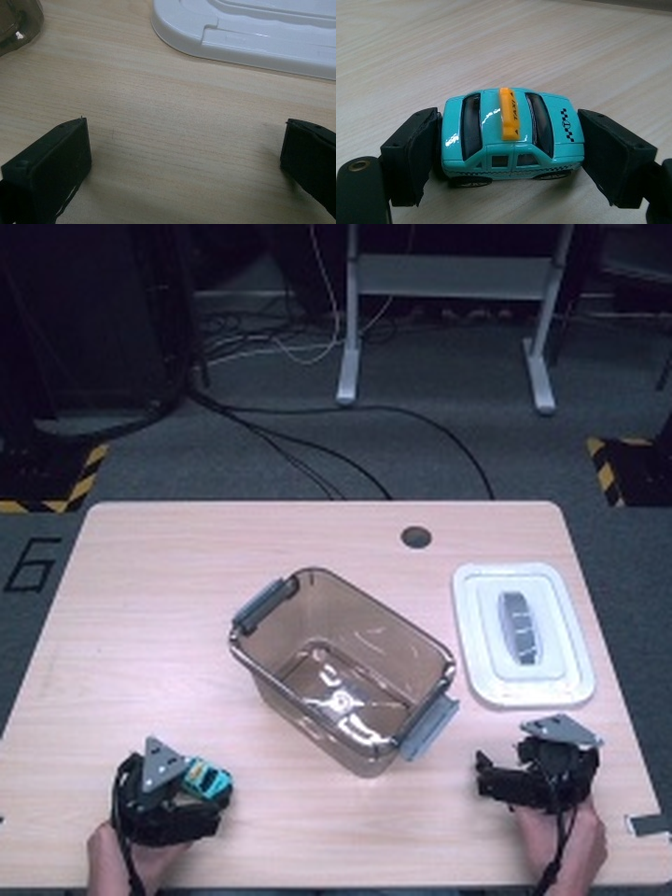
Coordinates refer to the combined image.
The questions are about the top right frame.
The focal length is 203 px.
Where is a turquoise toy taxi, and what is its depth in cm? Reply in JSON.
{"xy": [511, 135], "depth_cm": 7.0}
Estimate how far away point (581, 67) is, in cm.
13.2
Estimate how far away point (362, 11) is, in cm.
15.3
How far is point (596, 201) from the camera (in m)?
0.094
